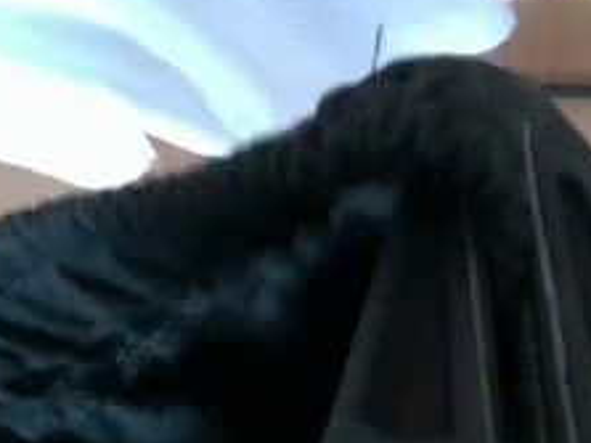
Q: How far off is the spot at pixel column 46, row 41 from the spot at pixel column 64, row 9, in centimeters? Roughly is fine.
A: Best guess: 3 cm.
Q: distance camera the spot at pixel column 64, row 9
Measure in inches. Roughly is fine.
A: 25 in, roughly.
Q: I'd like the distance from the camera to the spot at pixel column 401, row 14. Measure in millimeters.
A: Depth: 868 mm.
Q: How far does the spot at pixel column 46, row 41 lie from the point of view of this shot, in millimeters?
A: The camera is 625 mm from the spot at pixel column 46, row 41.
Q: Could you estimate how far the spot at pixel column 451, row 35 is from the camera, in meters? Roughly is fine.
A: It's roughly 0.92 m from the lens.
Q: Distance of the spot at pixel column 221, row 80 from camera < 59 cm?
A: no
